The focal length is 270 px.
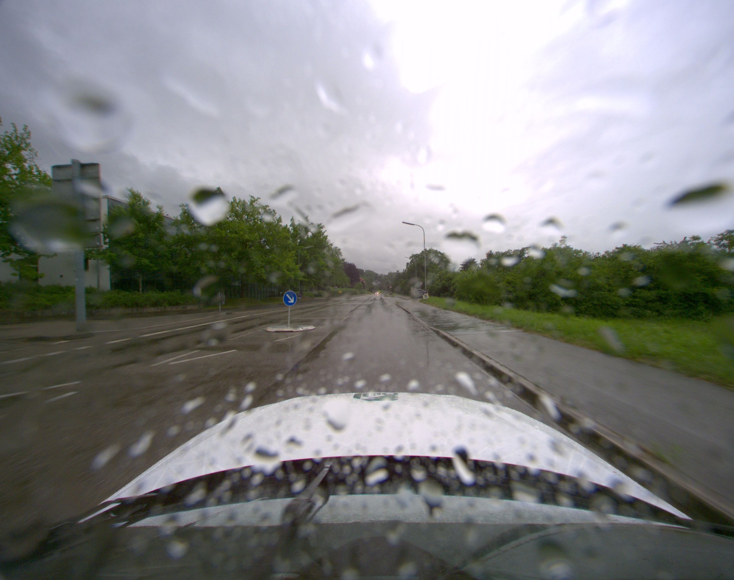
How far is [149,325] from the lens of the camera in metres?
12.0

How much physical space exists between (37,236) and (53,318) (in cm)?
825

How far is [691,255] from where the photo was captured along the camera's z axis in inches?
968

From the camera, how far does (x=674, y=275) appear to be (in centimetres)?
2414

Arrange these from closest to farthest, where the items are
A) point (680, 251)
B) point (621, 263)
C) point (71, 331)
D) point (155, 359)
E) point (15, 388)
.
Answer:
point (15, 388), point (155, 359), point (71, 331), point (680, 251), point (621, 263)

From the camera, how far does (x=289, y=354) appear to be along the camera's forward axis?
21.6 ft

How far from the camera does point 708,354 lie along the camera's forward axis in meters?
4.15

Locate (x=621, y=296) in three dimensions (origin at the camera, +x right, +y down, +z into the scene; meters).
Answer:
(22.57, 0.72, 24.89)

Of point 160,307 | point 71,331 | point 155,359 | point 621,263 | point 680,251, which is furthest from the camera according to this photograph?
point 621,263

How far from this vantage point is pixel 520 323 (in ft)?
29.5

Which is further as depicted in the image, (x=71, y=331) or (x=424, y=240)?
(x=424, y=240)

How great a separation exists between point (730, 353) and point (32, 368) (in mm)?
12893

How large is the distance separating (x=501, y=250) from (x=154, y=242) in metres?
64.0

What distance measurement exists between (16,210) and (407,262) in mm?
66346

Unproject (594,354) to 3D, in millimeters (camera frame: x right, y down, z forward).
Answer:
(4239, 1247, 5233)

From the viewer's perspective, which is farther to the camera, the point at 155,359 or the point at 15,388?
the point at 155,359

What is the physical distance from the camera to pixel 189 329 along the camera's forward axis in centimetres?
1112

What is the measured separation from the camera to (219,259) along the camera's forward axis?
28.6m

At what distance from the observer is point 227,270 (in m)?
31.8

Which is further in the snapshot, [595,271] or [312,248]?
[312,248]

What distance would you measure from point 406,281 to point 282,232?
4971 centimetres

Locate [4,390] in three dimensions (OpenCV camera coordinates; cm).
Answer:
(-586, 161, 438)

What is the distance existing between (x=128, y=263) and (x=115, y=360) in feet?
69.3
